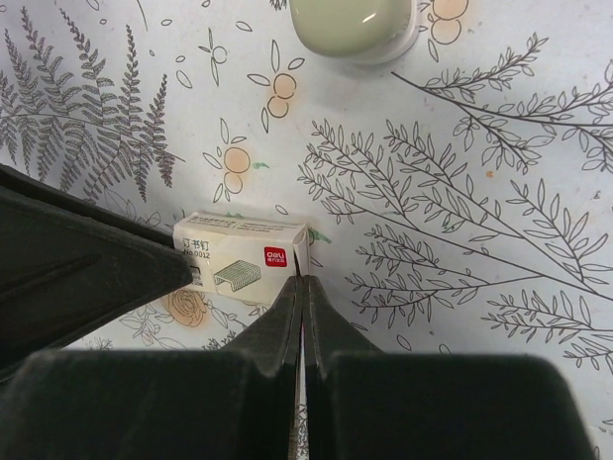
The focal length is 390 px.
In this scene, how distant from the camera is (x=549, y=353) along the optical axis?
130mm

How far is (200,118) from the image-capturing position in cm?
16.6

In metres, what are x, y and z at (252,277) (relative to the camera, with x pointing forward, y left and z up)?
(0.155, 0.022, -0.019)

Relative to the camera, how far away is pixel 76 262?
5.31 inches

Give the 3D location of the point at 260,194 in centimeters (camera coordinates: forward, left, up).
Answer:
(16.3, 1.9, 1.5)

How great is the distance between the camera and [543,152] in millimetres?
116

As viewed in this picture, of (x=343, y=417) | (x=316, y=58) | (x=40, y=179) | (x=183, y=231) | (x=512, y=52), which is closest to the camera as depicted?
(x=343, y=417)

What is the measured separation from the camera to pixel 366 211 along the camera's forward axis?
0.475ft

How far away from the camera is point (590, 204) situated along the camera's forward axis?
0.114m

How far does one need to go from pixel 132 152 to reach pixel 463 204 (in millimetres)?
151

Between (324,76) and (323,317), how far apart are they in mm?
86

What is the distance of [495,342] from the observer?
0.137 meters

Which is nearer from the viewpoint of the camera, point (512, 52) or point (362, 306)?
point (512, 52)

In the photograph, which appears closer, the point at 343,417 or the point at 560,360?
the point at 343,417

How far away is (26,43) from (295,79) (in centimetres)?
15.7

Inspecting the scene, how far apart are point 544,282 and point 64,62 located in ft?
0.757

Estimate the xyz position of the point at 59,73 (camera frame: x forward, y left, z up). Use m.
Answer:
(0.195, 0.124, 0.079)

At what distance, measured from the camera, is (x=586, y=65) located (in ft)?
0.351

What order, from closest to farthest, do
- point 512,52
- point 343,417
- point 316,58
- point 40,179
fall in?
point 343,417, point 512,52, point 316,58, point 40,179

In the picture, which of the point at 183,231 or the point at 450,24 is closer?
the point at 450,24

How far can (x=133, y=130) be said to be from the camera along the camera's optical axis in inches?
7.24

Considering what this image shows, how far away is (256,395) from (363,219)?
0.360 ft

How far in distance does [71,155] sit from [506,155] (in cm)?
20.8
